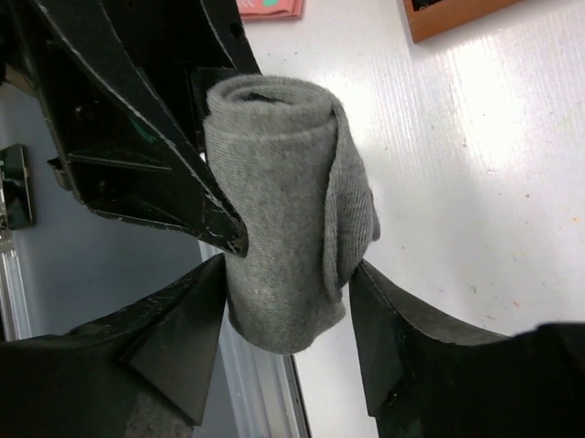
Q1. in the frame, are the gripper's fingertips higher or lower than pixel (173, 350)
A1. higher

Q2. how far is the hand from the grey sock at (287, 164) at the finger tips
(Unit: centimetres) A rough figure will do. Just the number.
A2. 6

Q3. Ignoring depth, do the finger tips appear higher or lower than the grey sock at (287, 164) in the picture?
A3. lower

